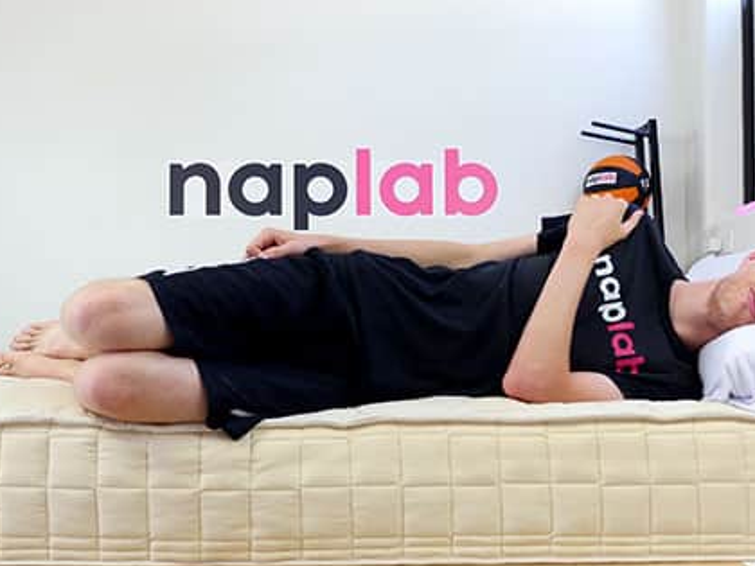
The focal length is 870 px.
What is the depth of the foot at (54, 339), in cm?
184.0
